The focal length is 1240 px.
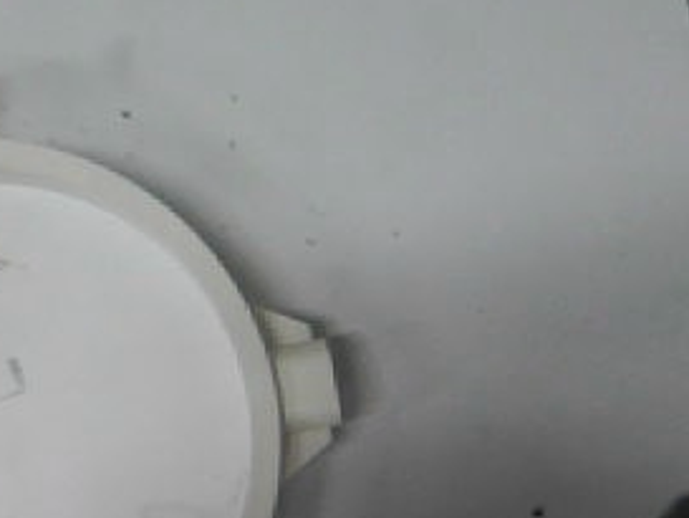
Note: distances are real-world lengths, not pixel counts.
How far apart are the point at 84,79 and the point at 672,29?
0.12m

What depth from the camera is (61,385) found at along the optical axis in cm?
25.1

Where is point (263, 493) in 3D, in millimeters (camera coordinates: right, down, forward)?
(-16, 46, 242)

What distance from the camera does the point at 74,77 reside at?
0.26 meters

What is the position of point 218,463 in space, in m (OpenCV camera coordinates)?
(-0.026, 0.042, 0.251)

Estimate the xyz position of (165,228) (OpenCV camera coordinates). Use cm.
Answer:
(-3.6, -0.6, 24.6)

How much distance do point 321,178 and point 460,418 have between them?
0.188 feet

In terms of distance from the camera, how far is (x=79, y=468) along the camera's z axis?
0.25m

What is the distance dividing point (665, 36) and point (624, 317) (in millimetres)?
60

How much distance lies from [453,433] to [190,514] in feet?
0.18

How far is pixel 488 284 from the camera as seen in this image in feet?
0.86

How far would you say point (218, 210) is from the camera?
0.849 ft

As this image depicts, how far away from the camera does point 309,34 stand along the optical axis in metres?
0.27

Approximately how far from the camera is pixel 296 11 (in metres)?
0.27

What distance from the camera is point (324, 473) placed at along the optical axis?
0.25 m

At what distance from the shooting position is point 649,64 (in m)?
0.27

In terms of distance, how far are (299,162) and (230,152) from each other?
0.047 ft

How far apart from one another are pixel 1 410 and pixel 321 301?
0.229 feet
